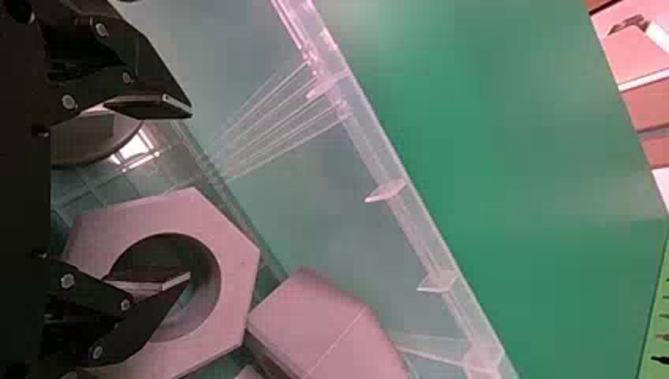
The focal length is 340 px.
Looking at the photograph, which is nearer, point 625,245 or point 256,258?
point 256,258

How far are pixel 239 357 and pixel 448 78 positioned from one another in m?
0.376

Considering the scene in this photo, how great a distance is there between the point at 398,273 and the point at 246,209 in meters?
0.118

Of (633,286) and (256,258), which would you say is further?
(633,286)

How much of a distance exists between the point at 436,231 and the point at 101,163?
189 mm

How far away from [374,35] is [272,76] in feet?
0.837

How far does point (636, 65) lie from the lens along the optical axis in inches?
73.02

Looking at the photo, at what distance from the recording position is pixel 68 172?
0.612 ft

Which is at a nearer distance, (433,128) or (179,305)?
(179,305)

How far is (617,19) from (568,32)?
6.563ft

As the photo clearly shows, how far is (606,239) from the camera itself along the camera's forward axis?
1.957ft

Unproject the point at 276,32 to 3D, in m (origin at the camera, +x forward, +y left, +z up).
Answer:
(0.130, 0.023, 0.062)

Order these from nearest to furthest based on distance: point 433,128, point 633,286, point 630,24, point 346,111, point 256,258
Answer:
1. point 346,111
2. point 256,258
3. point 433,128
4. point 633,286
5. point 630,24

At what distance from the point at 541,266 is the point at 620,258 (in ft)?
0.916

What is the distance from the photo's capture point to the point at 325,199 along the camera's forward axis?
0.166m

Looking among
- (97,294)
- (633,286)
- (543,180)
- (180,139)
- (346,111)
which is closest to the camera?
(97,294)

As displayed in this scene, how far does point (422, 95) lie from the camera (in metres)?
0.386

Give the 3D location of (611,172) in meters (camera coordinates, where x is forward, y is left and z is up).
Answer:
(0.656, -0.536, 0.038)

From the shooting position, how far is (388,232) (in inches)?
5.87

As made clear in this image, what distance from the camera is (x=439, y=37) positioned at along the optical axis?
422mm

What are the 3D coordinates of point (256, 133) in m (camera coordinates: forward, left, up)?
(0.177, 0.041, 0.031)

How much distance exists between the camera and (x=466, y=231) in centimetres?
38.9

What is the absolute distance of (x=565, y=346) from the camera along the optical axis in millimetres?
466
